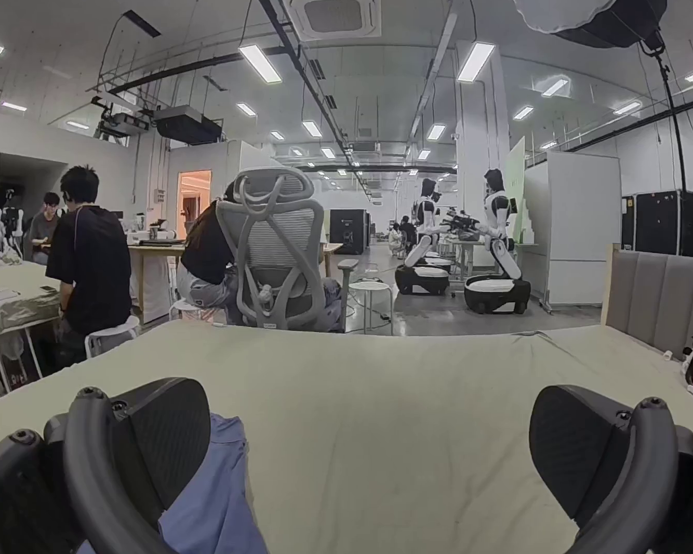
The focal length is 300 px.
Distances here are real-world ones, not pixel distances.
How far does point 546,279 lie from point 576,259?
1.371ft

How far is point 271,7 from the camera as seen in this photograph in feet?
7.940

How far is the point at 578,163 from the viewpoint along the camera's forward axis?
2.367m

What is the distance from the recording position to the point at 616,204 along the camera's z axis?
230.3 cm

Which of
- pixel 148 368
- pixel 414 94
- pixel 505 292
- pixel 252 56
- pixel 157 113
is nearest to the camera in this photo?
pixel 148 368

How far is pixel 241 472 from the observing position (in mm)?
436

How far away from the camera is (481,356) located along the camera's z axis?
35.46 inches

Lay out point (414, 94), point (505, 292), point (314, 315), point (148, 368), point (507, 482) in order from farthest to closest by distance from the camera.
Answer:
point (414, 94) > point (505, 292) > point (314, 315) > point (148, 368) > point (507, 482)

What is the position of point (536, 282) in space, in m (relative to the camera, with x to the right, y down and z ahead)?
(2.242, 0.117, 3.040)

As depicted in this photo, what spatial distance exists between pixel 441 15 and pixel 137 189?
7.645 m

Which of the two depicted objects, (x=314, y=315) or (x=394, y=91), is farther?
(x=394, y=91)

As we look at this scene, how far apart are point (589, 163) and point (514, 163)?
1.150 m

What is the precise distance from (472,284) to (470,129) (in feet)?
12.992

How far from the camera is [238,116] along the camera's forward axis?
6631 mm

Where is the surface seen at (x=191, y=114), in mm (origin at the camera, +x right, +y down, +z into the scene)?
(-3414, -3373, 5175)

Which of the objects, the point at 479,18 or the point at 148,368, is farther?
the point at 479,18

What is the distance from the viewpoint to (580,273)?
8.479 feet

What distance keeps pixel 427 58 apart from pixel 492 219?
15.498 ft

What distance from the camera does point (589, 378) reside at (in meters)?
0.634

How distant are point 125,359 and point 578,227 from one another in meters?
3.746

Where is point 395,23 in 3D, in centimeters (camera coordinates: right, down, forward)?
(82.6, -466.0, 404.2)

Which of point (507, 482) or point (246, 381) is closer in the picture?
point (507, 482)

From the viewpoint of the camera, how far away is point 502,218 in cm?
266.5
